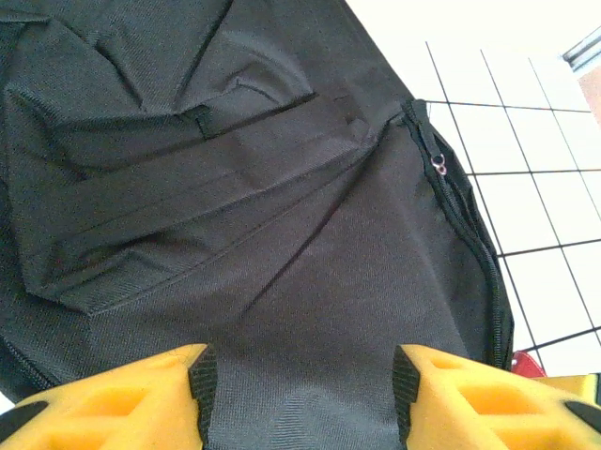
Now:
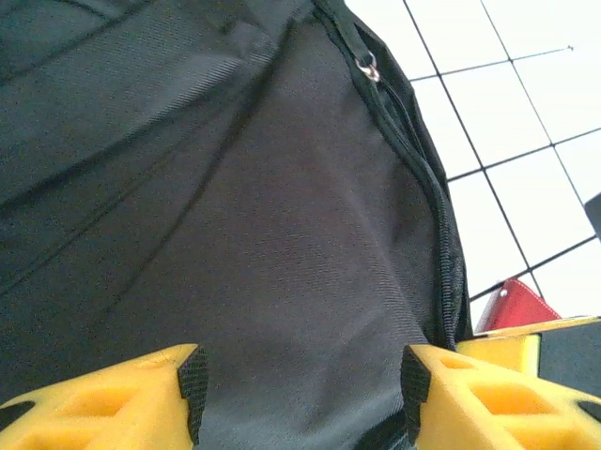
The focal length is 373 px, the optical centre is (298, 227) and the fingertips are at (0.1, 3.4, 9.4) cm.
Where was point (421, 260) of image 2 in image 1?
[475, 313]
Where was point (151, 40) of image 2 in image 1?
[305, 123]
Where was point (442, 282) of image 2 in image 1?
[494, 330]
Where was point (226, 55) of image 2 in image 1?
[348, 140]
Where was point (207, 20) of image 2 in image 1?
[339, 115]
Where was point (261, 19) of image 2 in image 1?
[369, 119]
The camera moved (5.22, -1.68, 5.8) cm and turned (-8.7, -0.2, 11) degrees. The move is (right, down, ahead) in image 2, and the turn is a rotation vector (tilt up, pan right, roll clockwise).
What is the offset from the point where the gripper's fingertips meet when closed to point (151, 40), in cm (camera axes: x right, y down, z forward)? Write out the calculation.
Same point in image 1: (305, 123)
Lens distortion: small
Without the rotation = (305, 123) rotated by (8.7, 0.2, -11) degrees = (280, 60)
Disparity in x = 280 - 151 = 129 px
Pixels from centre = 280 - 298 = -18 px
Depth = (focal length · move right - pixels from centre · move ahead) / disparity = (373 · 5.22 - (-18) · 5.8) / 129 = (1947.06 - (-104.4)) / 129 = 2051.46 / 129 = 15.9 cm
Right of the camera ≈ -6.4 cm
Down from the camera ≈ -8.1 cm
From the fingertips = (right, down, depth) - fingertips = (-6.4, -8.1, 15.9) - (0.1, 3.4, 9.4) = (-6.5, -11.5, 6.5) cm
Is that point where the fingertips would close? no
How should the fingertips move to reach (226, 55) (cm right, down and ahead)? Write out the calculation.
Same point in image 1: (348, 140)
Lens distortion: small
Without the rotation = (348, 140) rotated by (8.7, 0.2, -11) degrees = (328, 69)
Disparity in x = 328 - 226 = 102 px
Pixels from centre = 328 - 298 = 30 px
Depth = (focal length · move right - pixels from centre · move ahead) / disparity = (373 · 5.22 - 30 · 5.8) / 102 = (1947.06 - 174) / 102 = 1773.06 / 102 = 17.4 cm
Right of the camera = (x - centre x) · depth / focal length = (226 - 298) · 17.4 / 373 = -3.4 cm
Down from the camera = (y - centre y) · depth / focal length = (55 - 227) · 17.4 / 373 = -8.0 cm
From the fingertips = (right, down, depth) - fingertips = (-3.4, -8.0, 17.4) - (0.1, 3.4, 9.4) = (-3.5, -11.4, 8.0) cm
Is that point where the fingertips would close? no
